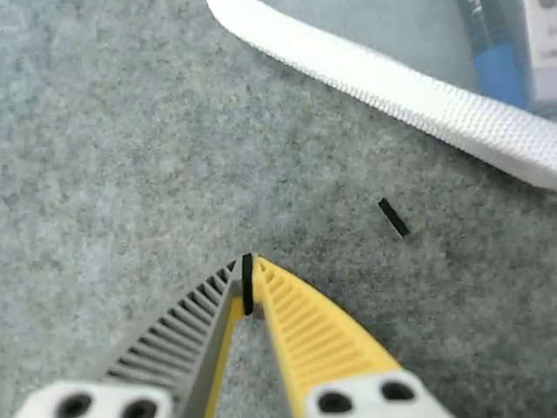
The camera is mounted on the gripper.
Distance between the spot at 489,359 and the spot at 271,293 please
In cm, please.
6.9 cm.
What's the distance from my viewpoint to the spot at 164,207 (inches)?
5.3 in.
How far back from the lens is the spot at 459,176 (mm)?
120 mm.
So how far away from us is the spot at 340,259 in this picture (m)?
0.125 m.
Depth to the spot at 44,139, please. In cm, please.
14.3 cm.
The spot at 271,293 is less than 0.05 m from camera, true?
No.
